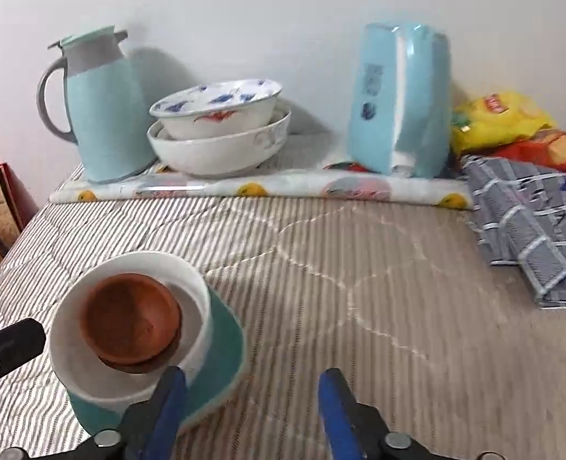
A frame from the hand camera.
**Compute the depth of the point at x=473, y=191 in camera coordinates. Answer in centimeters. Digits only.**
35.0

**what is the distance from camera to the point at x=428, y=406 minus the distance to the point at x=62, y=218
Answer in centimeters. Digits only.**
-20.7

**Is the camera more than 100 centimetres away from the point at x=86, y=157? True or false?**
False

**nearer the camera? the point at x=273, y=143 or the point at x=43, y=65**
point at x=273, y=143

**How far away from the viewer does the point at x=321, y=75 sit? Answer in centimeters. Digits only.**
49.1

